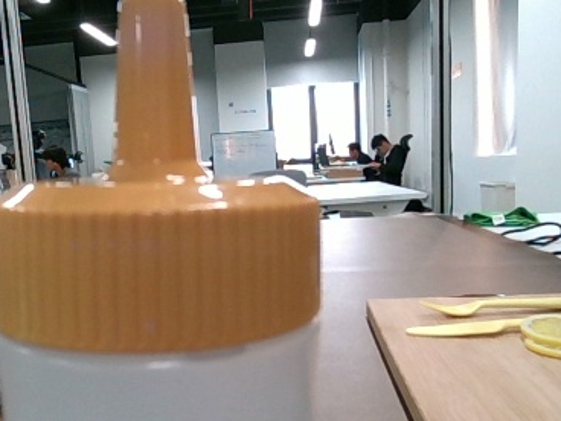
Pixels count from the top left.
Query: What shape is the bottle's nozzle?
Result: A tapered cone
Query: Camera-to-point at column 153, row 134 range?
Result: ~0.090 m.
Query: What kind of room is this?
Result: An office or open workspace
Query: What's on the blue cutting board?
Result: The board is light brown wood, not blue; it holds yellow utensils
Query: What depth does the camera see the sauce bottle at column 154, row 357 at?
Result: ~0.073 m.
